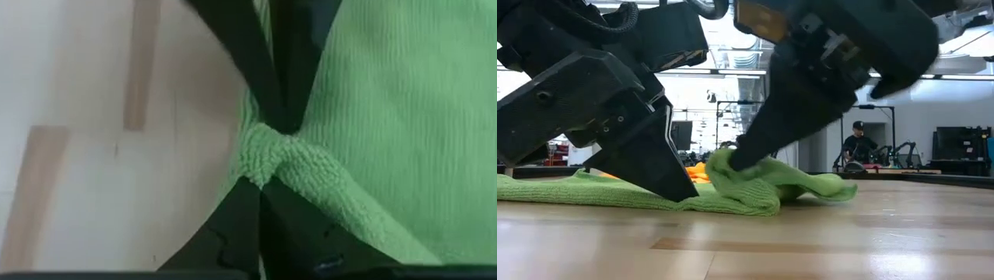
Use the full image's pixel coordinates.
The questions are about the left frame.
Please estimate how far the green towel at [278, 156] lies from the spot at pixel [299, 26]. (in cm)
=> 4.1
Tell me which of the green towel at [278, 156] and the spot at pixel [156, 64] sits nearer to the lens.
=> green towel at [278, 156]
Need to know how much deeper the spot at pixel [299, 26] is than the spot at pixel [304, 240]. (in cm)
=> 4.9
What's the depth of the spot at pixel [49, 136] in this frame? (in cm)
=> 13.9
